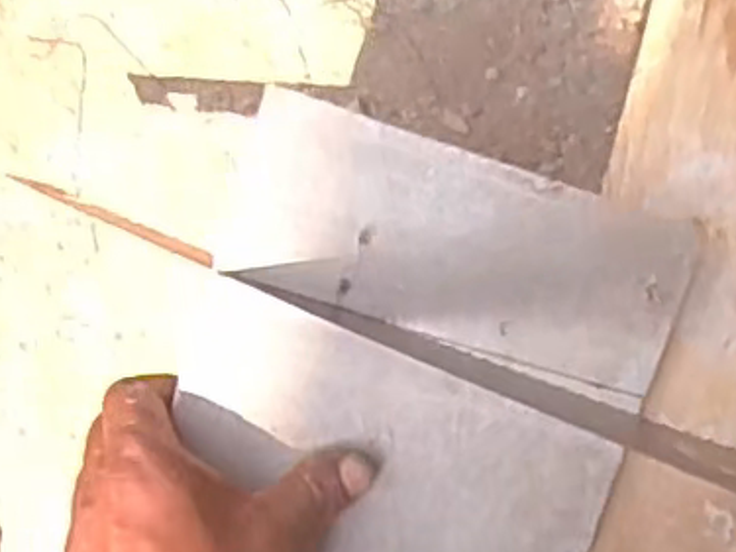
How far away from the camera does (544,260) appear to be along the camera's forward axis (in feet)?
1.417

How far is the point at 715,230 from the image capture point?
468 mm

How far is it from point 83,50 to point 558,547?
1.184 feet

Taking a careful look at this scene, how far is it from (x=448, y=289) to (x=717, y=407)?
0.418 feet

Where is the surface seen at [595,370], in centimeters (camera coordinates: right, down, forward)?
(8.8, 3.7, 44.4)

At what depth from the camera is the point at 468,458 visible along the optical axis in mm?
444

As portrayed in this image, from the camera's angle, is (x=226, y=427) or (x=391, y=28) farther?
(x=391, y=28)

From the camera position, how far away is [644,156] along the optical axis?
1.562 feet

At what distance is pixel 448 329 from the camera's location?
16.96 inches

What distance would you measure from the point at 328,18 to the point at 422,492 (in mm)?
259

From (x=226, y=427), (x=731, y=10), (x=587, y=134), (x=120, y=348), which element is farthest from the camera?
(x=120, y=348)

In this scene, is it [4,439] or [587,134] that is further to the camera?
[4,439]

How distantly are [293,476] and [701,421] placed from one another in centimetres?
17.1

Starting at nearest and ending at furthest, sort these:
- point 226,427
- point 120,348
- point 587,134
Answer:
point 226,427
point 587,134
point 120,348

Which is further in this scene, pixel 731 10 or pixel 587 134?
pixel 587 134

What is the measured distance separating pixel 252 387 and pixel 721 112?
220 millimetres

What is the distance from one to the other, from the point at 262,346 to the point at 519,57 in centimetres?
21.9

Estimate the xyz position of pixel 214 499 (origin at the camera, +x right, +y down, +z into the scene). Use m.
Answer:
(-0.052, 0.076, 0.389)

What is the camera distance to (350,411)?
1.435ft

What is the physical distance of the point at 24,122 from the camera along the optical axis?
2.069 ft

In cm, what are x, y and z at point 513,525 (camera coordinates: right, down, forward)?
(5.8, 9.9, 45.4)

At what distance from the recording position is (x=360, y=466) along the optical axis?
0.430 metres

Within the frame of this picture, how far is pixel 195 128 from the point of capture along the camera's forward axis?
60.2 centimetres
